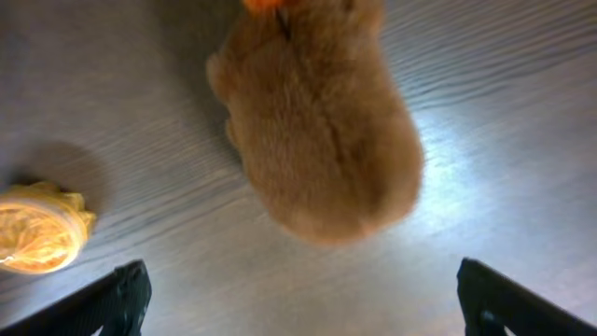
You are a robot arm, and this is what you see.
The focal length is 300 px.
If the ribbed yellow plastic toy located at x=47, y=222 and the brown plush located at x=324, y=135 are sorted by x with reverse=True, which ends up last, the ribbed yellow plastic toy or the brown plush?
the ribbed yellow plastic toy
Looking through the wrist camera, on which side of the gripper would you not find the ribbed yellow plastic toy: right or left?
right
